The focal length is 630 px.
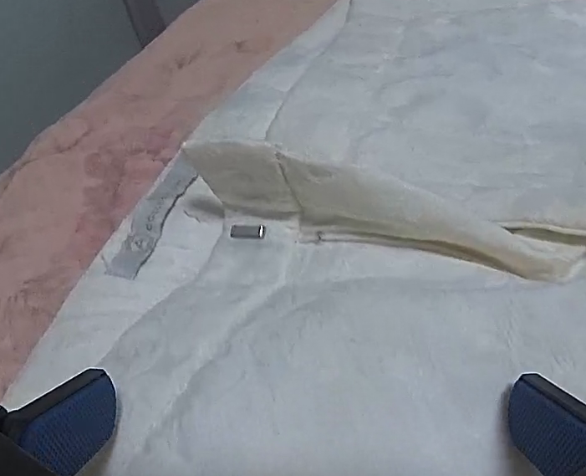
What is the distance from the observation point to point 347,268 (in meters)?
0.192

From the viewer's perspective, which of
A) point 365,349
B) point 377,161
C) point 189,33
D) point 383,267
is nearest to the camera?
point 365,349

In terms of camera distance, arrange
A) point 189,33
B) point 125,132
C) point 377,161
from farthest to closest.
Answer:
point 189,33
point 125,132
point 377,161

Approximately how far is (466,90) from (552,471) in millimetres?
176

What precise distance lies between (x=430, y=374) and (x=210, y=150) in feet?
0.354

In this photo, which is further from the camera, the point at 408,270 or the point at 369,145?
the point at 369,145

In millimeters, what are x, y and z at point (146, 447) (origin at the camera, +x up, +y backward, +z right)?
(-54, -152, -38)

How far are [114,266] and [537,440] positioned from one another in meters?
0.157

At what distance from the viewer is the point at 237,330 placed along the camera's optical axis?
0.178m

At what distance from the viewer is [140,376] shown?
0.170 metres

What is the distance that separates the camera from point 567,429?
0.104m

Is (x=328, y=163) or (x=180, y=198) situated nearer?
(x=328, y=163)

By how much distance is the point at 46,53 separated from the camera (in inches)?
28.65

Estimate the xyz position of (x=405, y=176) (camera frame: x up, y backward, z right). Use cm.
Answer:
(2.1, -21.3, 3.9)

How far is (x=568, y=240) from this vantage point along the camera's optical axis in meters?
0.176

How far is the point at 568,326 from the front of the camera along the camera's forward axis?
0.489ft

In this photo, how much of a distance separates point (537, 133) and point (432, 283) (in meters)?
0.083

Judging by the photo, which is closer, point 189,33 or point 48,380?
point 48,380

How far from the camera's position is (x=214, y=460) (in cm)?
14.5

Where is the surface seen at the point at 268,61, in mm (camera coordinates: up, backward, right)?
(88, -301, -13)

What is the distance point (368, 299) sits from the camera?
0.175 metres

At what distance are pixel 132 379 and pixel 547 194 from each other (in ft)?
0.456

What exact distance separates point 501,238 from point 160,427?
0.360ft
